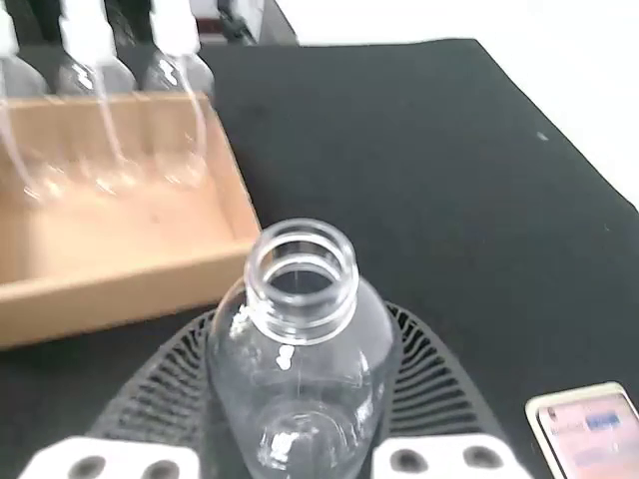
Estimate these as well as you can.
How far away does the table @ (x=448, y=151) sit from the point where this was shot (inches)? 15.4 in.
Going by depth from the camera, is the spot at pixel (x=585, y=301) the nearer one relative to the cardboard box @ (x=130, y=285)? No.
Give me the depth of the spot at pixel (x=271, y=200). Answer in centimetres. 33.3 cm.
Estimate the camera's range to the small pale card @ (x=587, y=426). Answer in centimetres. 27.2 cm.
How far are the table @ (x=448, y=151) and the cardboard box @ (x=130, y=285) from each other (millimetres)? 279 mm.
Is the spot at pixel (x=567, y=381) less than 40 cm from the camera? Yes.
